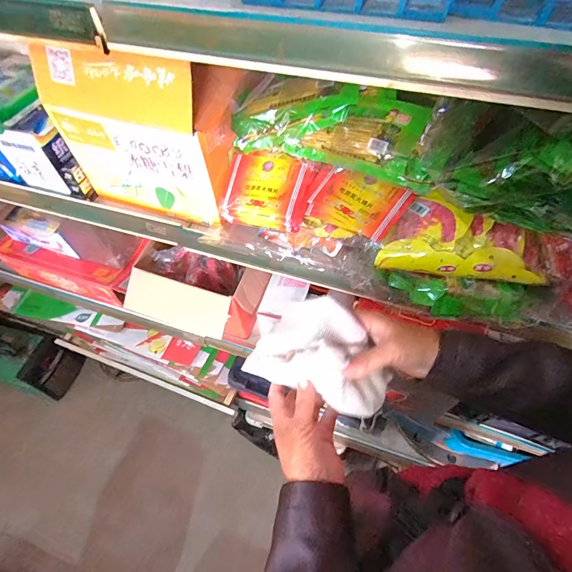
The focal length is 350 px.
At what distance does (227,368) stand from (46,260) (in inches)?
23.14

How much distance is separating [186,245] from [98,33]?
362mm

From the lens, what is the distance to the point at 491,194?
45.2 cm

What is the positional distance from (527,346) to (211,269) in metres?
0.641

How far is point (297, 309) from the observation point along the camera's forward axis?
1.206 ft

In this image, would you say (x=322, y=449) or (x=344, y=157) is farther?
(x=344, y=157)

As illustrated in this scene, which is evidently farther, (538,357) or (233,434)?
(233,434)

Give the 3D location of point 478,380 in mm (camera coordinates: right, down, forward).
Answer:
(188, 92, 344)

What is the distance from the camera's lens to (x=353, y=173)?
1.841 feet

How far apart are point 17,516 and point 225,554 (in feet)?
2.058

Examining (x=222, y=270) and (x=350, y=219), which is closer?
(x=350, y=219)

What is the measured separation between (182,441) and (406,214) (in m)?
1.114

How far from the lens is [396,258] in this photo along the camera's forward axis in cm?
53.5

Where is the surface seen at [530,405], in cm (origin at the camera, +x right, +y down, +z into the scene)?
(23.3, 11.4, 33.6)

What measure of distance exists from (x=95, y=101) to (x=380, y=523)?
27.05 inches

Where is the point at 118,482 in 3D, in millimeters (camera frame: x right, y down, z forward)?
(-554, 652, 1153)

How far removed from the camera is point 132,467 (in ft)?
3.896

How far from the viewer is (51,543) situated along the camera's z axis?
102.6 cm

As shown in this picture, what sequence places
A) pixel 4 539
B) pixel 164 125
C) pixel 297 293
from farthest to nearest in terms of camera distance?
pixel 4 539 > pixel 297 293 > pixel 164 125

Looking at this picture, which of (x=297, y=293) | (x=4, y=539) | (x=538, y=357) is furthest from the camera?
(x=4, y=539)

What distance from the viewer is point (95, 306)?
1.003 metres

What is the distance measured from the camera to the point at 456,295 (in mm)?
532

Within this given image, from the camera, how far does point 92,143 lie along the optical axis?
0.616 meters
